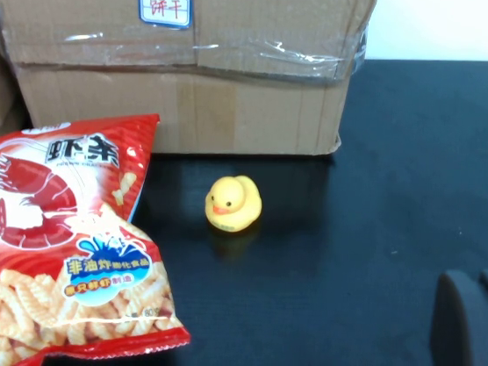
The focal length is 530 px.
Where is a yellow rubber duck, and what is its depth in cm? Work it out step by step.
Position in the image: (233, 203)
Edges: (205, 204), (261, 204)
Size in pixels = 261 - 205 = 56 px
Actual size ≈ 4.5 cm
Distance = focal length × actual size / size in pixels = 530 × 4.5 / 56 = 42.6 cm
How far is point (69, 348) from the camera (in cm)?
31.6
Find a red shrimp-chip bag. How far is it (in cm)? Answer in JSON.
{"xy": [75, 282], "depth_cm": 32.4}
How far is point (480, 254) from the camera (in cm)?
44.3
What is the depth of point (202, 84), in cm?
45.7
